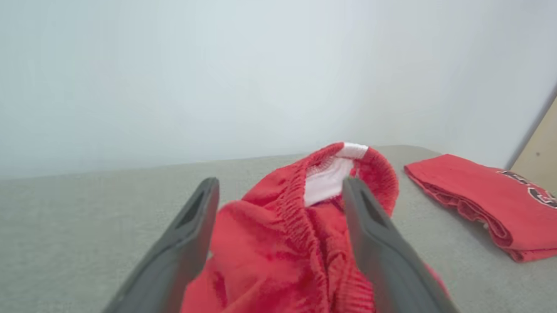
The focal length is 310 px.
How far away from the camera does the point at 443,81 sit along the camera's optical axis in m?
0.731

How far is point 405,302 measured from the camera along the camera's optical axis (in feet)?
0.210

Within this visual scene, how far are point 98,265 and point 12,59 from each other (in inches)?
12.48

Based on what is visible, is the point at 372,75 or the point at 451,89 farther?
the point at 451,89

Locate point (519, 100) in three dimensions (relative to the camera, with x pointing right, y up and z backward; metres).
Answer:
(0.741, 0.174, -0.931)

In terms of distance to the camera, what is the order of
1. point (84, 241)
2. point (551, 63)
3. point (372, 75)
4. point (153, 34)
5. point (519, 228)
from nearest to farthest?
point (84, 241) → point (519, 228) → point (153, 34) → point (372, 75) → point (551, 63)

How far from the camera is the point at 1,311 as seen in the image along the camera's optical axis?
6.41 inches

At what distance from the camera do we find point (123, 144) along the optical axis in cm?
46.7

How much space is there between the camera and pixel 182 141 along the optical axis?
1.671 ft

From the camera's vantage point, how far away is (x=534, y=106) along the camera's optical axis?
3.229ft

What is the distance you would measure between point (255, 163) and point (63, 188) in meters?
0.216

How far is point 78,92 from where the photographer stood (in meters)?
0.408

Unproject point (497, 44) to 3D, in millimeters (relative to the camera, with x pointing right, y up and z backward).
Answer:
(538, 277, -751)

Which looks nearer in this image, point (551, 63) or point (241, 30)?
point (241, 30)

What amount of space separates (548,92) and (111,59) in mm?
1245

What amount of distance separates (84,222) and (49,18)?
10.87 inches

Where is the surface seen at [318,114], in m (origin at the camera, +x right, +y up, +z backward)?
(0.079, 0.084, -0.610)

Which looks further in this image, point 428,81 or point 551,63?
point 551,63

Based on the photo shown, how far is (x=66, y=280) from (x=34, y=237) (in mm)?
53

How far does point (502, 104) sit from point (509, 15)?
10.92 inches

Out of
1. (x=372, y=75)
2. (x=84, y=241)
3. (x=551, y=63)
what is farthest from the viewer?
(x=551, y=63)

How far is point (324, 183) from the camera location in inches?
8.58

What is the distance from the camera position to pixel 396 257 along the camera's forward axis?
74mm
